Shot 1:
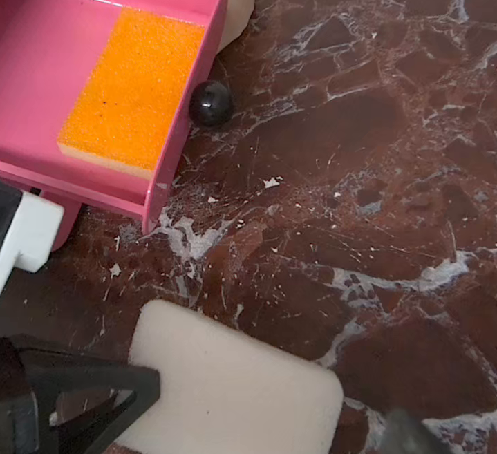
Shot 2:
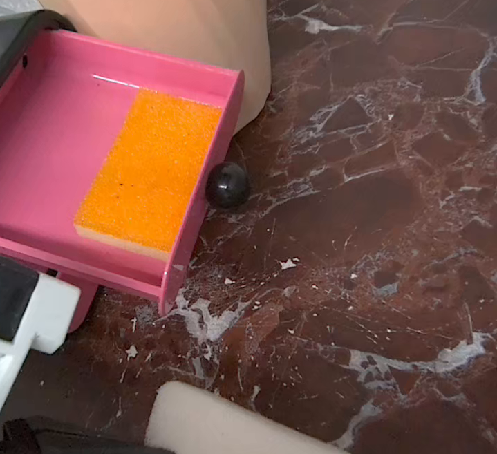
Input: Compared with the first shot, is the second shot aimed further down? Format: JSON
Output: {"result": "no"}
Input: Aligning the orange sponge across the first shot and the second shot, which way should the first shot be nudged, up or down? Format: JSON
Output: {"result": "down"}
